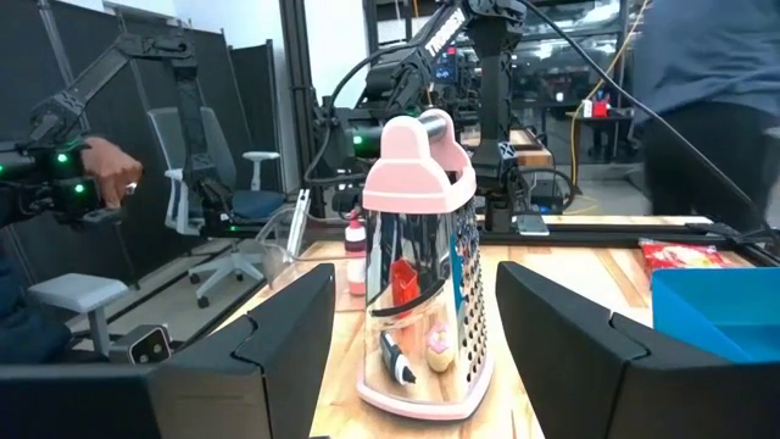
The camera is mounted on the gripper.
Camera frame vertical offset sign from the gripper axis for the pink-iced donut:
down
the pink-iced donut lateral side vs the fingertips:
right
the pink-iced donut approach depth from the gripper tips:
17.3 cm
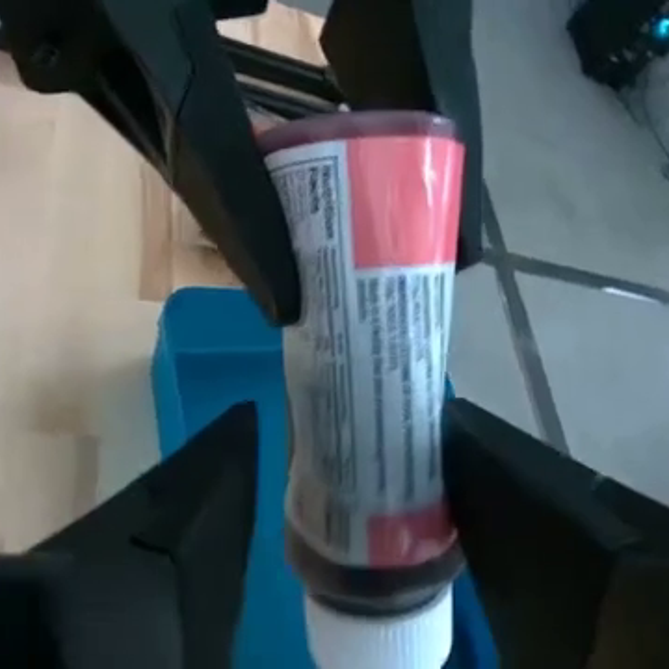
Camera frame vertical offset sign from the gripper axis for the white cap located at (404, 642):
down
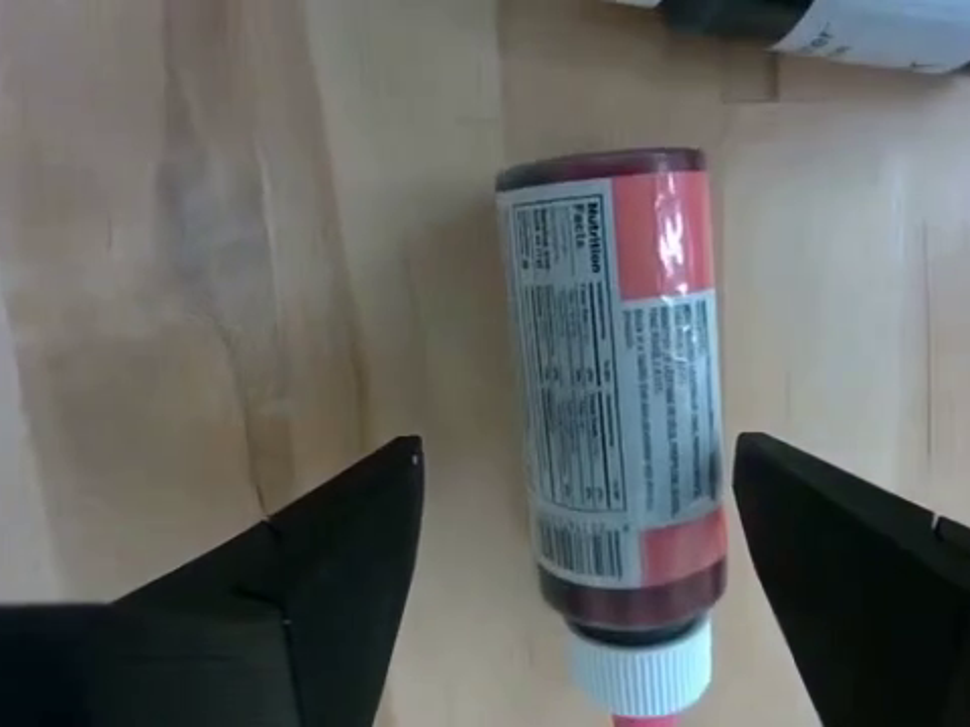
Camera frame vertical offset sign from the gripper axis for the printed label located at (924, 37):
up
